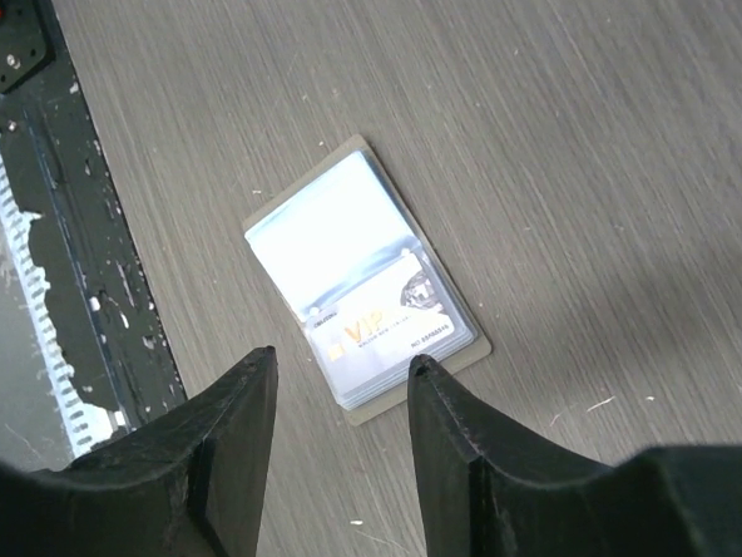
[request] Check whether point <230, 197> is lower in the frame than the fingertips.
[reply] No.
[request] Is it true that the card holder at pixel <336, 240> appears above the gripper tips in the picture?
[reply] Yes.
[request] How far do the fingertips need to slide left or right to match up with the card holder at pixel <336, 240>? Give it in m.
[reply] The side-to-side move that centers the gripper on the card holder at pixel <336, 240> is 0.005 m left.
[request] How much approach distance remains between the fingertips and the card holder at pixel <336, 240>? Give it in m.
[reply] Counting only the direction the gripper points, the card holder at pixel <336, 240> is ahead of the jaw tips by 0.165 m.
